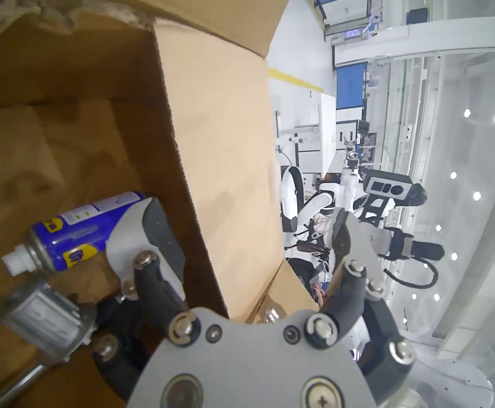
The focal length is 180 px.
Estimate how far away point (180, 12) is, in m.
0.078
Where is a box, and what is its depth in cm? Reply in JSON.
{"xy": [114, 99], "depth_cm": 18.9}
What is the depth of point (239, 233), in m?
0.150
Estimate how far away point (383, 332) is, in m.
0.065
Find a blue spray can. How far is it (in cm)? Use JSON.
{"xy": [57, 242], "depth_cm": 13.0}
